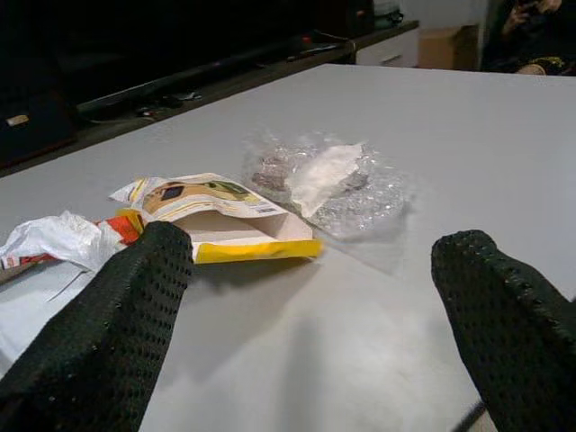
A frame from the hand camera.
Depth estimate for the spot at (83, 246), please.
26 cm
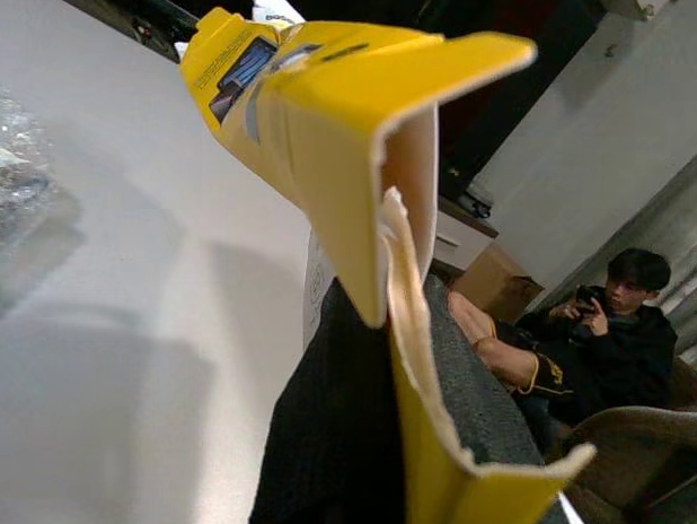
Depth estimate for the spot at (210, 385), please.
24 cm
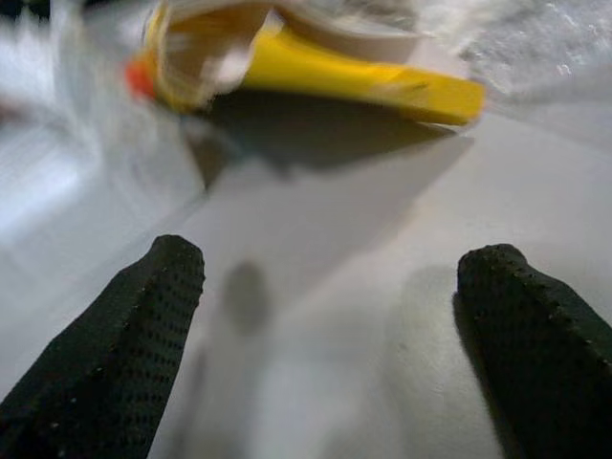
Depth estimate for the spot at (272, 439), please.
9 cm
